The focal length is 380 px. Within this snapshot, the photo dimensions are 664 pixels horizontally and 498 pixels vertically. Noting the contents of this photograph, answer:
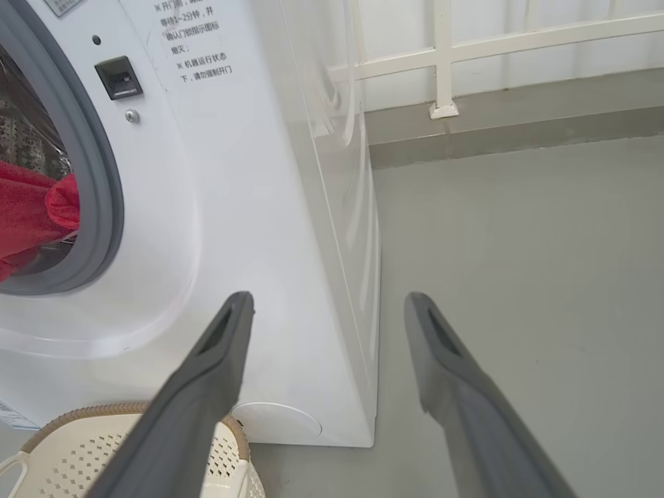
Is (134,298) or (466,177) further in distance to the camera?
(466,177)

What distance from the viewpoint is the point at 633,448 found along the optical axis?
16.43 inches

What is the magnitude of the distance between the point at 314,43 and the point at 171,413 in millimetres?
276

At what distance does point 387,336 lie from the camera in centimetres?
59.3

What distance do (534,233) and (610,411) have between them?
0.33 metres

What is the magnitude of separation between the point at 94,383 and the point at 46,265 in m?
0.16

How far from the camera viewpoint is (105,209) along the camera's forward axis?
10.77 inches

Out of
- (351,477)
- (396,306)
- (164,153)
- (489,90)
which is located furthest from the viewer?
(489,90)

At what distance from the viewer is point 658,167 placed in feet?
2.50

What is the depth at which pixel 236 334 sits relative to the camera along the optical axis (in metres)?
0.09

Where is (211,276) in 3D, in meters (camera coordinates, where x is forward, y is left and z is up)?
(0.287, 0.092, -0.021)

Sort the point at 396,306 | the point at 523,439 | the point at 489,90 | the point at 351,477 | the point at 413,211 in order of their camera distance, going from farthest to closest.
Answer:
the point at 489,90 > the point at 413,211 > the point at 396,306 > the point at 351,477 > the point at 523,439

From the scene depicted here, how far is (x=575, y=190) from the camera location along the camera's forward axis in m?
0.76

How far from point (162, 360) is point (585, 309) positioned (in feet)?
1.86

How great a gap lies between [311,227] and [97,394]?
0.38m

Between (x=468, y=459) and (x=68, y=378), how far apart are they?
50.3 cm

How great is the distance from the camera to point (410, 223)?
79.0 centimetres

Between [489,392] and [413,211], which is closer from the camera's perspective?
[489,392]

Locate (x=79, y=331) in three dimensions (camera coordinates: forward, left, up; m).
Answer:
(0.387, 0.267, -0.088)

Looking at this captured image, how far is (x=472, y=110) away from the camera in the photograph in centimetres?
98.2

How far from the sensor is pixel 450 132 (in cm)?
91.8

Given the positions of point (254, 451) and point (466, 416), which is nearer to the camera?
point (466, 416)

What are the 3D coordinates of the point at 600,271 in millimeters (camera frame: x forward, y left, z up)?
(604, -417, -36)
